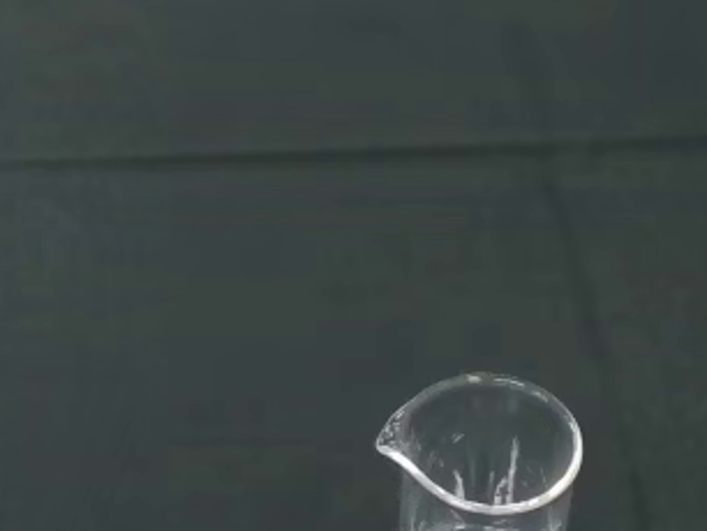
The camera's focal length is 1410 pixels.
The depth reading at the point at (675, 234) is seven hundred fifty-seven millimetres.
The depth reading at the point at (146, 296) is seven hundred seventeen millimetres.
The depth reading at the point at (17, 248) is seven hundred forty-five millimetres.
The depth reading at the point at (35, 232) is seven hundred fifty-four millimetres.
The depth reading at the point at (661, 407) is six hundred sixty-six millimetres.
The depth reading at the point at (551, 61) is eight hundred seventy-seven millimetres.
